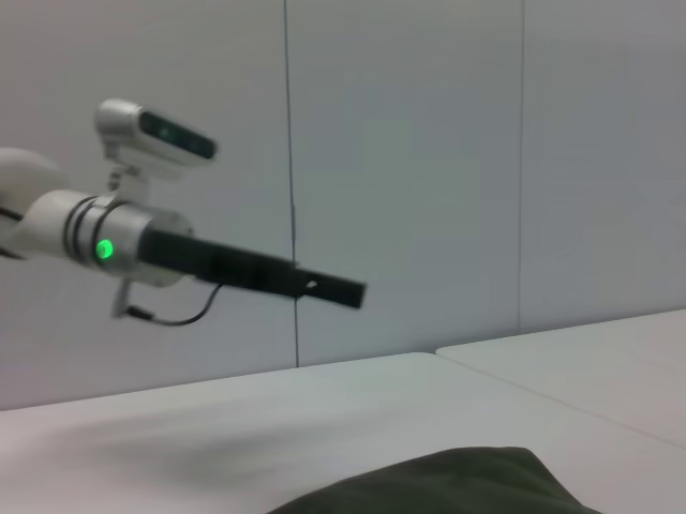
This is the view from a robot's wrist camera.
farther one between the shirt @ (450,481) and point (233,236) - point (233,236)
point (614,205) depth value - 114.0 cm
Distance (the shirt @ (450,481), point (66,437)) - 38.7 cm
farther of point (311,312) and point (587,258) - point (587,258)
